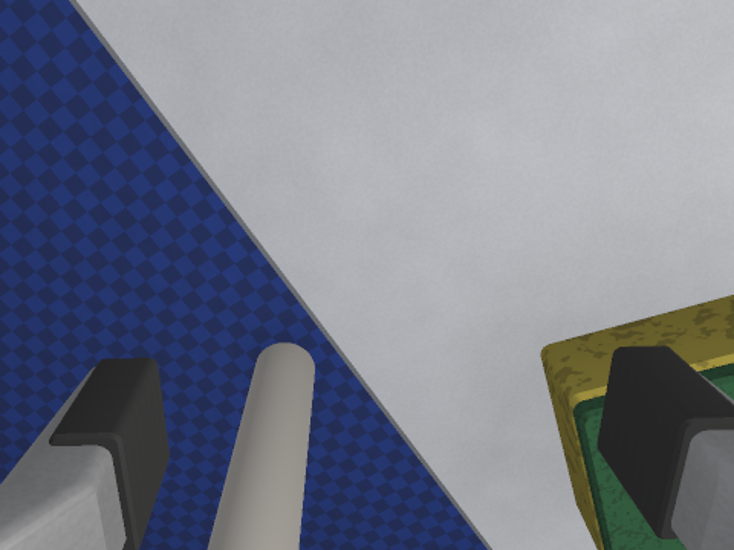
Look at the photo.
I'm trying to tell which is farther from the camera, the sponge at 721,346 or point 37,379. Point 37,379
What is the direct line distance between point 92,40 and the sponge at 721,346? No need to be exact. 79 cm
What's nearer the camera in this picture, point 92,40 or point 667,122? Point 667,122
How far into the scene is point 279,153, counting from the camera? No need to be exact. 15 cm
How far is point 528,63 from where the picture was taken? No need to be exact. 14 cm
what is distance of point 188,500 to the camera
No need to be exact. 103 cm
